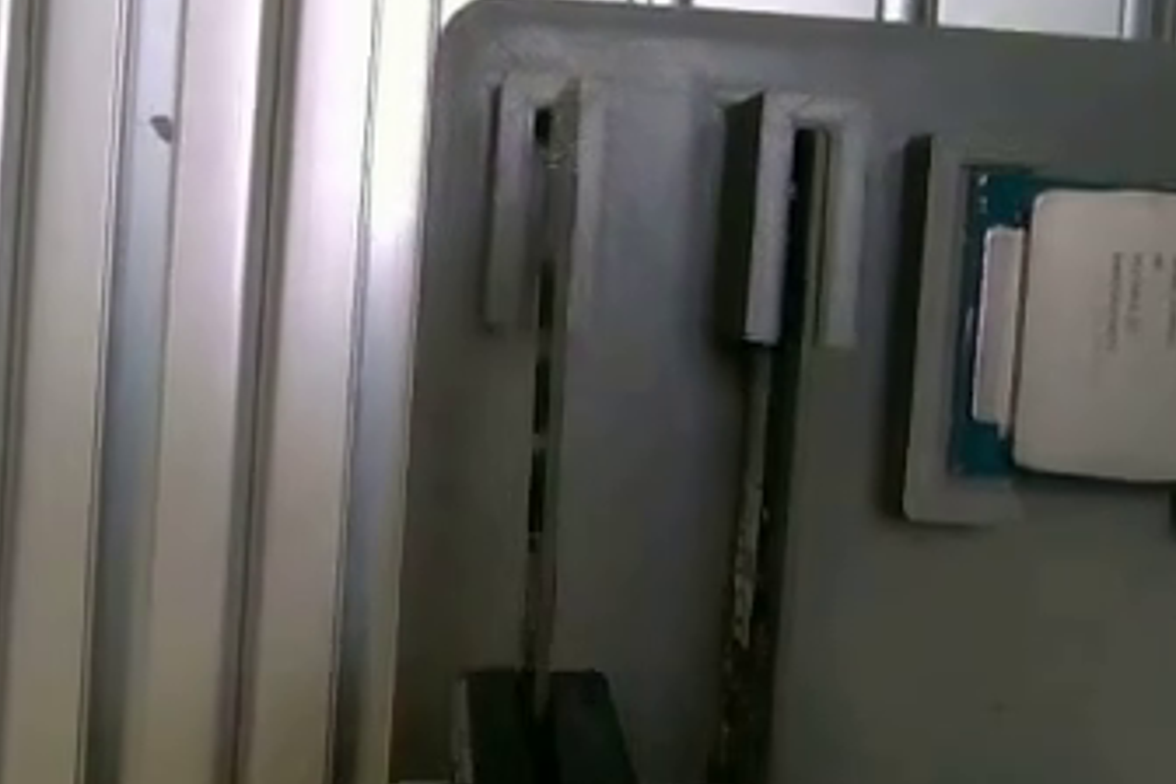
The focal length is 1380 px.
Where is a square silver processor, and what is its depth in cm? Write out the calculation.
Location: (1153, 299)
Opposite edges: (1143, 482), (1165, 193)
Apparent span = sqrt((1165 - 1143)^2 + (482 - 193)^2) = 290 px
Actual span: about 4.3 cm
Distance = focal length * actual span / apparent span = 1380 * 4.3 / 290 = 20.5 cm
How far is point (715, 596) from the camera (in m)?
0.215
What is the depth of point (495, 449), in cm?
21.5
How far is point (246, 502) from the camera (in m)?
0.224
